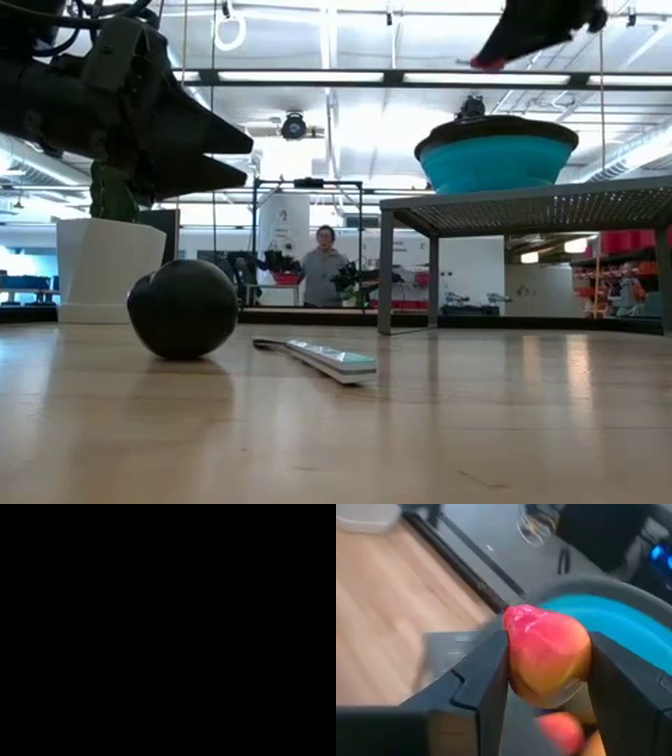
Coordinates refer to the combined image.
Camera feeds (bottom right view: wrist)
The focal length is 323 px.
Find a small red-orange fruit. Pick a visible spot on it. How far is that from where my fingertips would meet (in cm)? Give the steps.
Where the fingertips would meet: at (554, 643), depth ≈ 10.9 cm
Small red-orange fruit: at (545, 654), depth ≈ 9.3 cm
Ahead = object depth - fingertip depth = 9.3 - 10.9 = -1.6 cm
Right of the fingertips ≈ -0.4 cm
Down from the fingertips ≈ 0.0 cm
Straight-line distance = √(ahead² + right² + down²) = √((-1.6)² + (-0.4)² + 0.0²) = 1.6 cm
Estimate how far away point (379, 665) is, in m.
0.404
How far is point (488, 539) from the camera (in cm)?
230.0
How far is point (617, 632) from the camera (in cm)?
29.5
